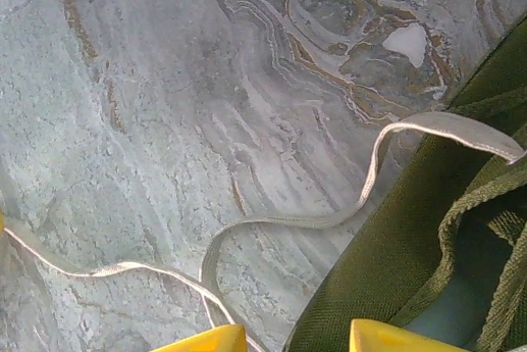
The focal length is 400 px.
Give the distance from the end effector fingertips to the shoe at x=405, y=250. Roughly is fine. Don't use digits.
six centimetres
